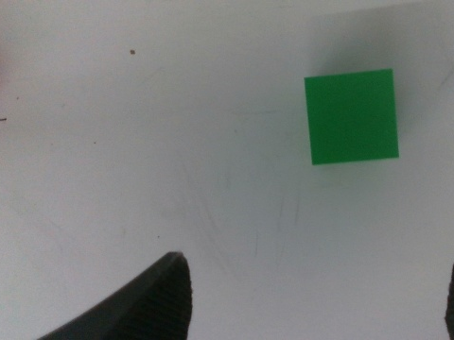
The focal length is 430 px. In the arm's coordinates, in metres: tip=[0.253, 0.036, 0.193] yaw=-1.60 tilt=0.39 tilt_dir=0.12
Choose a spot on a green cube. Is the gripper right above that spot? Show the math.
Green cube: pixel (349, 98)
Where the gripper would land: (320, 230)
Offset right in the image: about 0.016 m
Offset up in the image: about 0.076 m
Image right, in the arm's axes = (cos(yaw), sin(yaw)) = (cos(-1.60), sin(-1.60)) = (-0.029, -1.000)
Image up, in the arm's axes = (-sin(yaw), cos(yaw)) = (1.000, -0.029)
Move = offset right * image right + offset up * image up = 0.016 * (-0.029, -1.000) + 0.076 * (1.000, -0.029) = (0.076, -0.018) m
New position = tip + move = (0.253, 0.036) + (0.076, -0.018) = (0.329, 0.018) m
Length of the move = sqrt(0.076^2 + (-0.018)^2) = 0.078 m
Lined up (within 0.02 m)? 0.078 >= 0.02, so no
